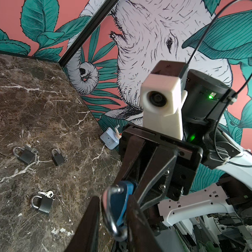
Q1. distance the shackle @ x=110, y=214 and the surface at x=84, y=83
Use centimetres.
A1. 79.2

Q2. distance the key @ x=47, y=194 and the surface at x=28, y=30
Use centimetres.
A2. 55.3

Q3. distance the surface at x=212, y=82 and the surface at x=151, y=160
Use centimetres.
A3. 14.0

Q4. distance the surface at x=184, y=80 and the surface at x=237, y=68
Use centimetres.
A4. 61.2

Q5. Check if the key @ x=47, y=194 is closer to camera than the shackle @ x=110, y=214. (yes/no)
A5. no

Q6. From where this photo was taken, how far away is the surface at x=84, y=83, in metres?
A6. 0.790

